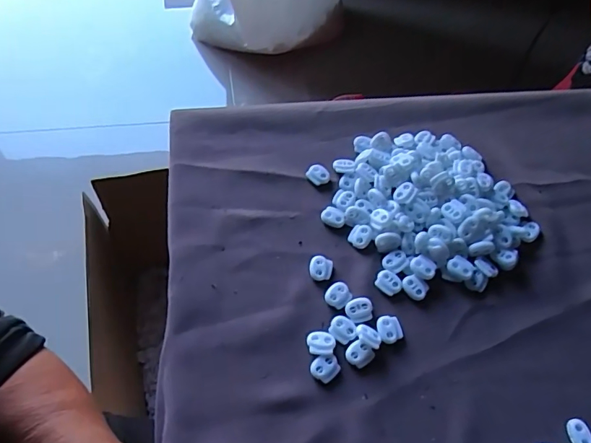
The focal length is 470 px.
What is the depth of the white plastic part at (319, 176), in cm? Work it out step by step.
Opposite edges: (305, 175), (330, 175)
Actual size ≈ 2.3 cm
Size in the image = 330 − 305 = 25 px
Depth = focal length × actual size / size in the image = 470 × 2.3 / 25 = 43.2 cm
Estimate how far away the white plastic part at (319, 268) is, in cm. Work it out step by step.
Opposite edges: (320, 255), (320, 281)
Actual size ≈ 2.2 cm
Size in the image = 281 − 255 = 26 px
Depth = focal length × actual size / size in the image = 470 × 2.2 / 26 = 39.8 cm
